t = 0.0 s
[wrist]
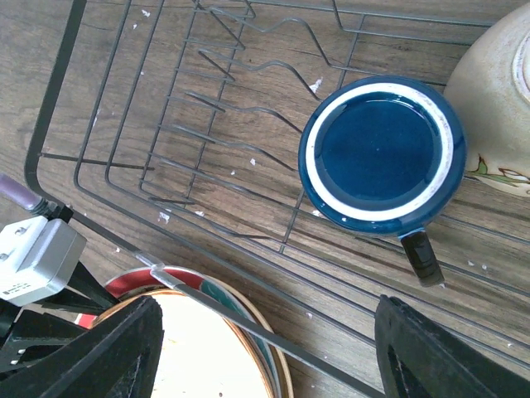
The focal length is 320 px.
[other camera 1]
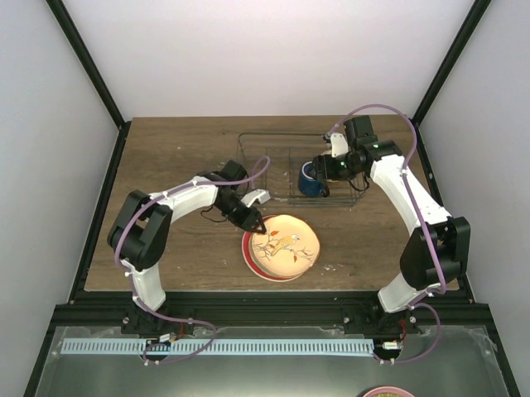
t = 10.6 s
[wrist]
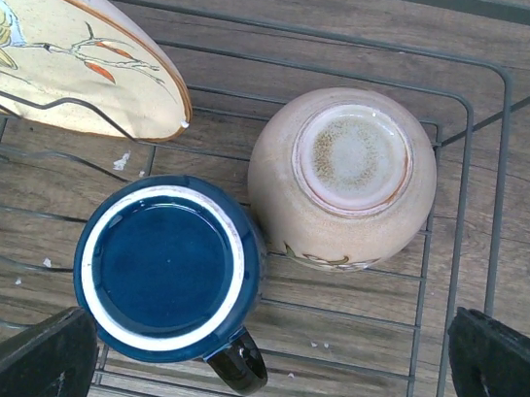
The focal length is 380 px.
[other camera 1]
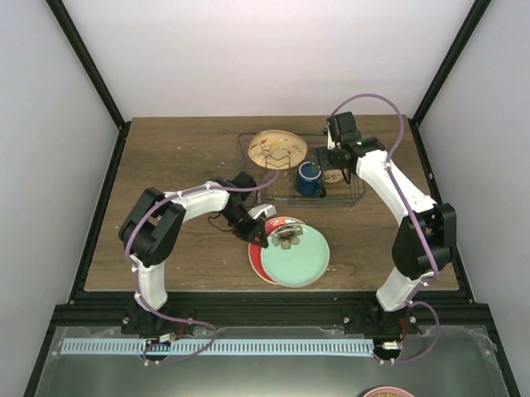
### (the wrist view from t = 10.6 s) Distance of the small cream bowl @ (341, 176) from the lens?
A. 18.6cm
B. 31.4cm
A.

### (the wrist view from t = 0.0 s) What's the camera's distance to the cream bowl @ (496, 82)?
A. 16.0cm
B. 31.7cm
A.

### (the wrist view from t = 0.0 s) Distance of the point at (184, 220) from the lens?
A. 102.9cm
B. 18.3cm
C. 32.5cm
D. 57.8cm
C.

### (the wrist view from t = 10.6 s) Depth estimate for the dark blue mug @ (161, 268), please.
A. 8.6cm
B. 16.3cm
B.

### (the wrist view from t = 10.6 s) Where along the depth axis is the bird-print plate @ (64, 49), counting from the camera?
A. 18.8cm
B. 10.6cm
A.

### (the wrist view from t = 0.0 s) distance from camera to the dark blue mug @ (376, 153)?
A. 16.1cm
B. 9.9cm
A.

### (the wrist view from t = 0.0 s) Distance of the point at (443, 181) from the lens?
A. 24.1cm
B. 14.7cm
B.

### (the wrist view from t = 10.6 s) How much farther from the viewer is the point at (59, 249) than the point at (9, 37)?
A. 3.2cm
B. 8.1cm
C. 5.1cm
B.

